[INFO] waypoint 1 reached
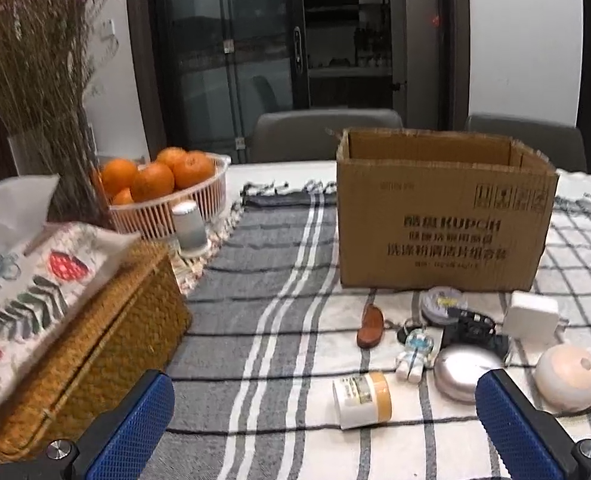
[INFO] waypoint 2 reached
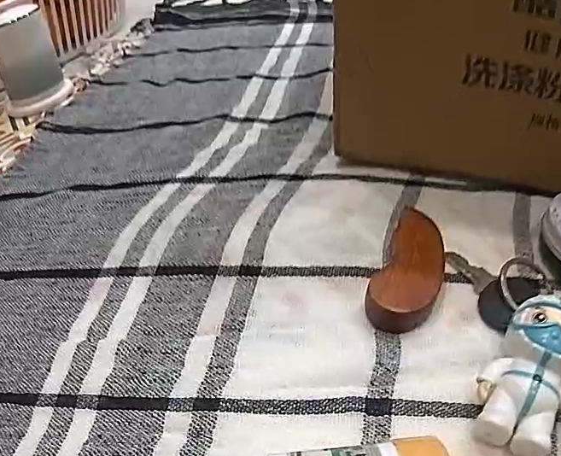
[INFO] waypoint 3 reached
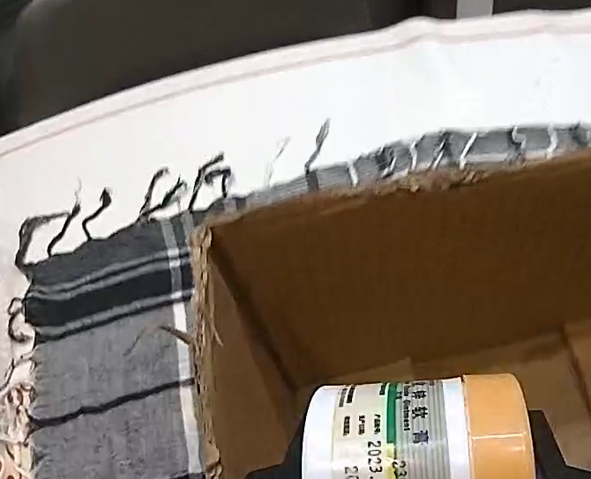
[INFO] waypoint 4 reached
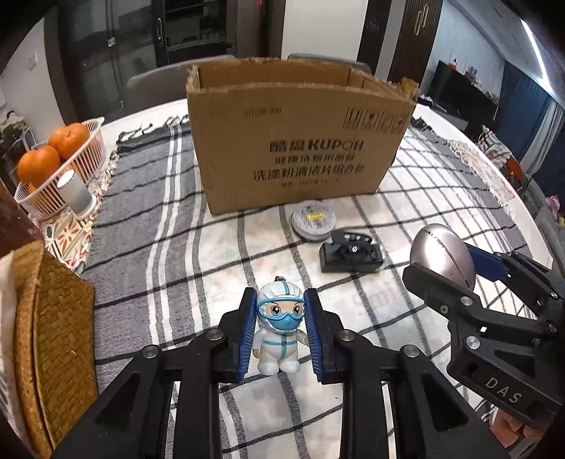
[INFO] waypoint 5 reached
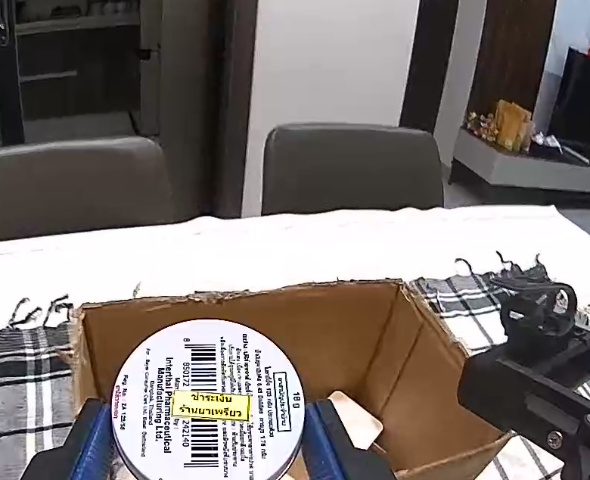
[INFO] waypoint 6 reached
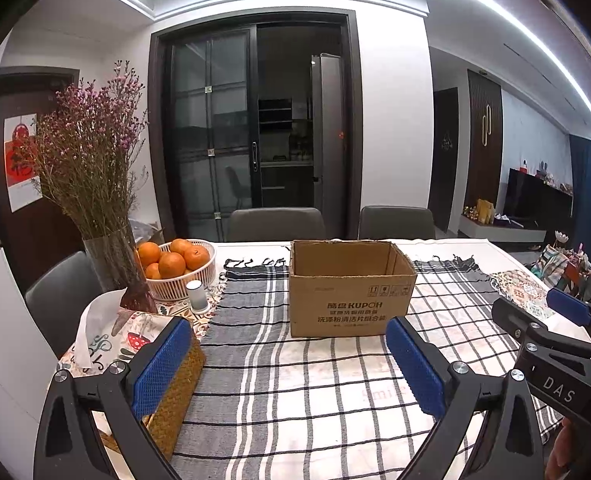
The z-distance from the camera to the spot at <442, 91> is 2.449 metres.
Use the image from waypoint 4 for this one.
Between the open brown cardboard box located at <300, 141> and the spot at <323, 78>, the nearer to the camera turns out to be the open brown cardboard box located at <300, 141>.
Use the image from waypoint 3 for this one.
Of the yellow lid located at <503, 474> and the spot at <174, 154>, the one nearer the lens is the yellow lid located at <503, 474>.
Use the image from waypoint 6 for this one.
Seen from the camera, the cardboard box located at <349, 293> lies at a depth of 0.393 metres.
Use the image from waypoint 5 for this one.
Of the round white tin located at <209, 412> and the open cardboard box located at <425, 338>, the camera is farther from the open cardboard box.
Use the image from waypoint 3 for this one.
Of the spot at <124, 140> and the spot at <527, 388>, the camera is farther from the spot at <124, 140>.
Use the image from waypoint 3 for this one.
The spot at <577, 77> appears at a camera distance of 0.424 metres.
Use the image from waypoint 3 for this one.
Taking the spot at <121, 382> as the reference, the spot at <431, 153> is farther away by 0.058 metres.
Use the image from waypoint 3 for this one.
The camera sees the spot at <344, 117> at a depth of 0.434 metres.
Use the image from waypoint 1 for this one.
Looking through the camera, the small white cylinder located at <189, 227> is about 0.499 metres away.
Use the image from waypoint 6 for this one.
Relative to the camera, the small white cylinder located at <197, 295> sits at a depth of 0.495 metres.
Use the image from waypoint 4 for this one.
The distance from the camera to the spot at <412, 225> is 0.267 metres.
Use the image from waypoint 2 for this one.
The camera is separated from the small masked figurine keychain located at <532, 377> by 0.129 metres.
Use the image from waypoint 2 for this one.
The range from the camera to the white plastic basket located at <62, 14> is 0.379 metres.
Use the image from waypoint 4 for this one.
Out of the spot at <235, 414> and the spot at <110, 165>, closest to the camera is the spot at <235, 414>.
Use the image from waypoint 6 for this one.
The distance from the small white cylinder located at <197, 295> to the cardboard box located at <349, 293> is 0.334 metres.
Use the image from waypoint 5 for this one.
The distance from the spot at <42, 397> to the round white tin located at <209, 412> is 0.338 metres.
